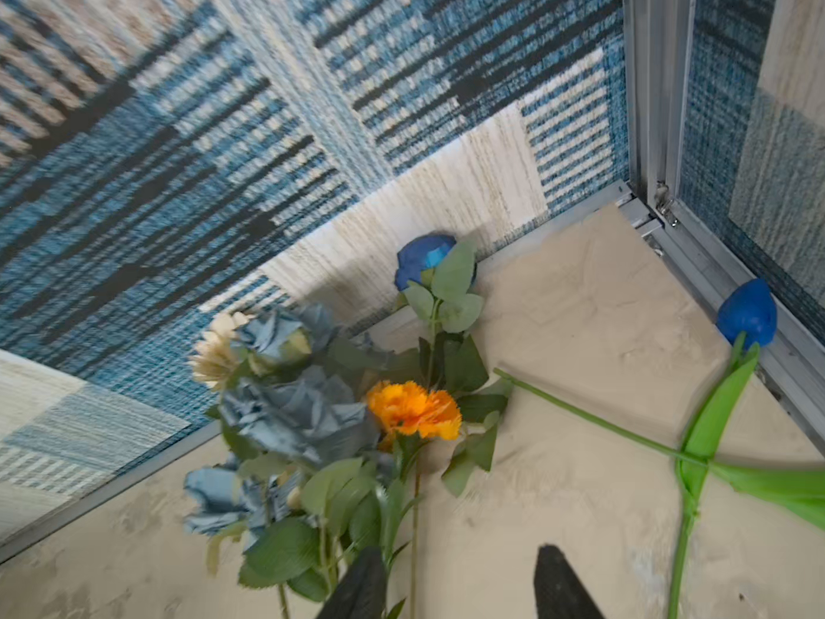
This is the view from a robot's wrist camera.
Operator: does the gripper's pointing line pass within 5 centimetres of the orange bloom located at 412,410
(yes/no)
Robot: no
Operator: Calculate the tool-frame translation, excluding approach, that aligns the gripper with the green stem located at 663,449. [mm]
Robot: 133 millimetres right; 84 millimetres down
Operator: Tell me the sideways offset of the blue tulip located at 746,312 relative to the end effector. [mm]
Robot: 191 millimetres right
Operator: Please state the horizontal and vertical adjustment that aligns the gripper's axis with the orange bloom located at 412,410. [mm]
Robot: 33 millimetres left; 68 millimetres down
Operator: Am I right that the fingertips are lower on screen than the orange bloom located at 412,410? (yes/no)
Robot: yes
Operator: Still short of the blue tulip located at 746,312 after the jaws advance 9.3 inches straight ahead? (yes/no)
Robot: no
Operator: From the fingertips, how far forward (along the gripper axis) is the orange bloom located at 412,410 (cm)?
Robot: around 16.3 centimetres
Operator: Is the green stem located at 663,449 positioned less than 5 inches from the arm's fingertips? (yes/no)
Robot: no
